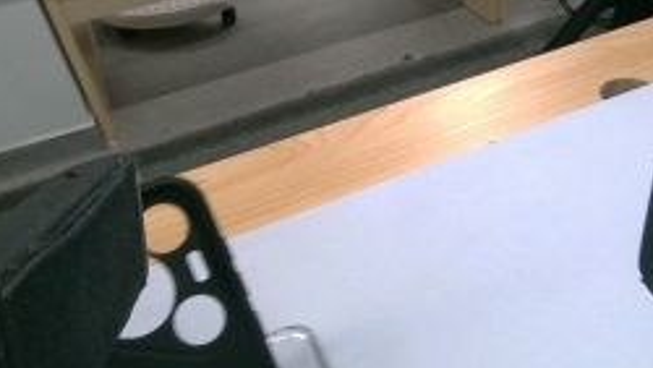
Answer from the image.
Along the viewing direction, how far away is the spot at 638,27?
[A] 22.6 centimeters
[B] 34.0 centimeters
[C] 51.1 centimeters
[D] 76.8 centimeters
[C]
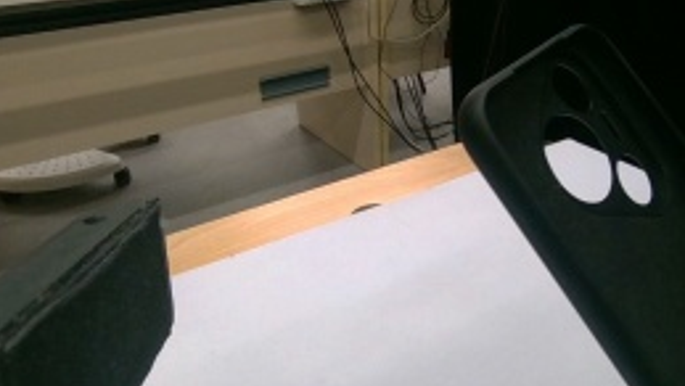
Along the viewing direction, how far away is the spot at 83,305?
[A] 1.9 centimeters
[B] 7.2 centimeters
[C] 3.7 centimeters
[B]
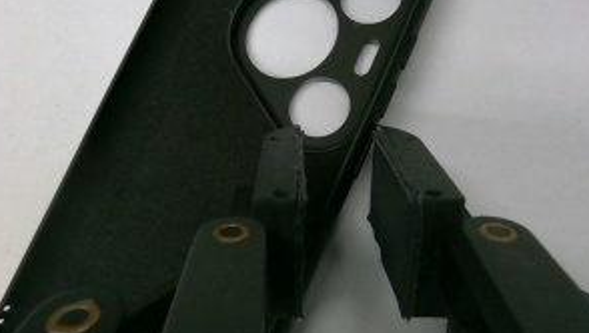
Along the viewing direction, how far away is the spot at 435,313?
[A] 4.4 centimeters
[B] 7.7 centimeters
[B]
